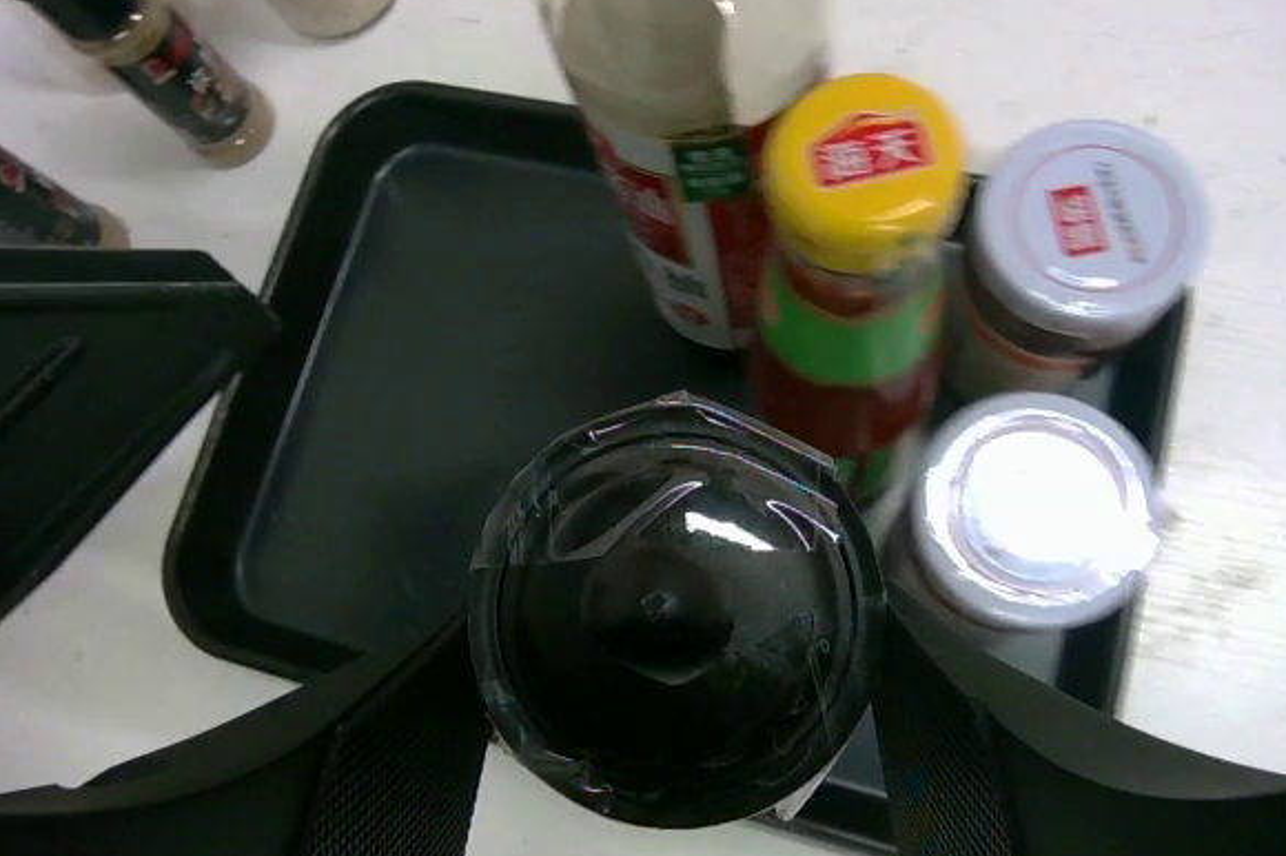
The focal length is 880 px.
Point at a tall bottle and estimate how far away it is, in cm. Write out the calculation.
Location: (118, 21)
Edges: (111, 73), (168, 4)
Span in pixels = √((168 − 111)² + (73 − 4)²) = 89 px
Real span ≈ 3.3 cm
Distance = focal length × real span / span in pixels = 880 × 3.3 / 89 = 32.6 cm
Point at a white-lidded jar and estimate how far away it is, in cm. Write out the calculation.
Location: (1089, 231)
Edges: (965, 246), (1185, 289)
Span in pixels = √((1185 − 965)² + (289 − 246)²) = 224 px
Real span ≈ 5.9 cm
Distance = focal length × real span / span in pixels = 880 × 5.9 / 224 = 23.2 cm
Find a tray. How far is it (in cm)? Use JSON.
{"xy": [453, 287], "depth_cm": 36.1}
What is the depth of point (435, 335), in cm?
35.7
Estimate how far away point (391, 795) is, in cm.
9.9
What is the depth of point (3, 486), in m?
0.16
